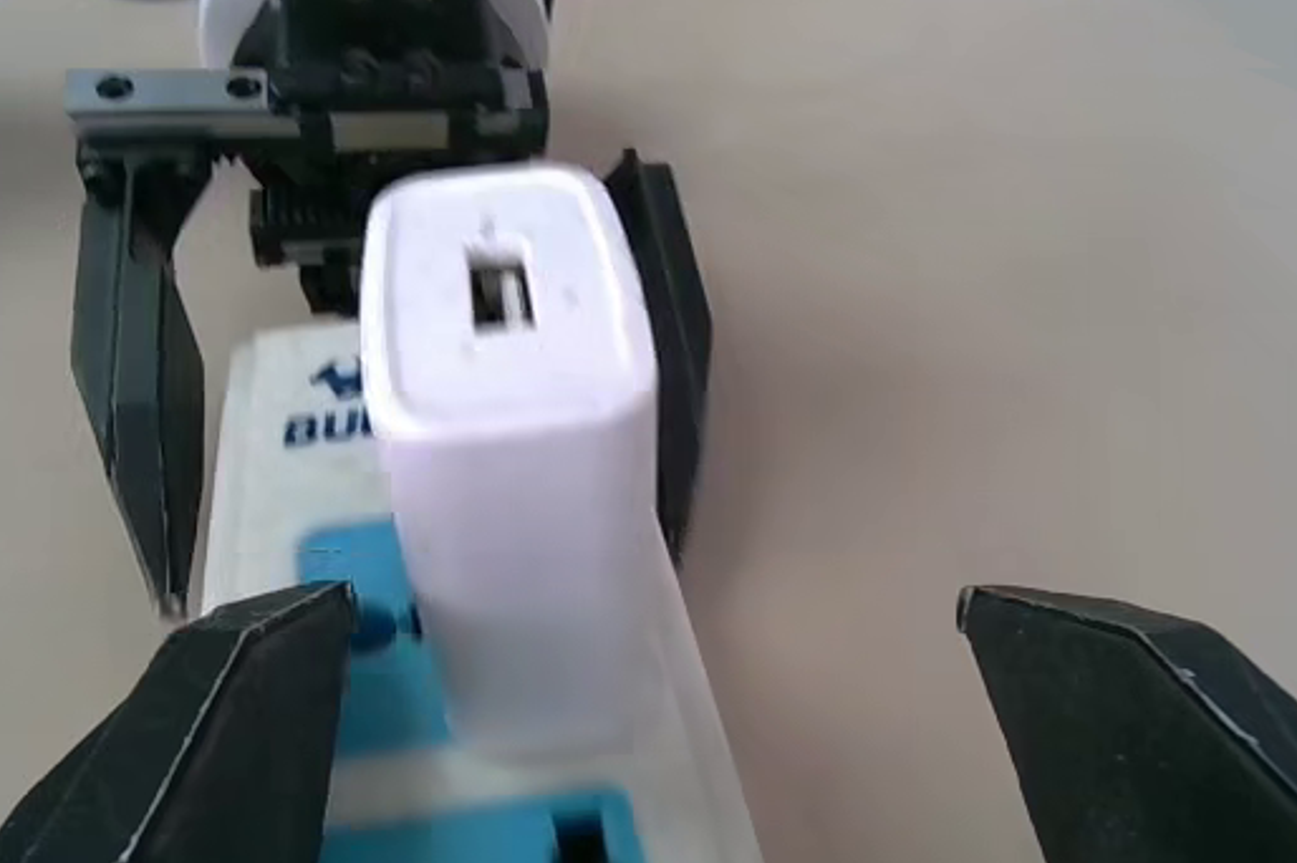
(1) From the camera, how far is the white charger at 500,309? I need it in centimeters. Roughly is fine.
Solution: roughly 10 centimeters
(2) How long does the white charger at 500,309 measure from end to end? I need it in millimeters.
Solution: roughly 66 millimeters
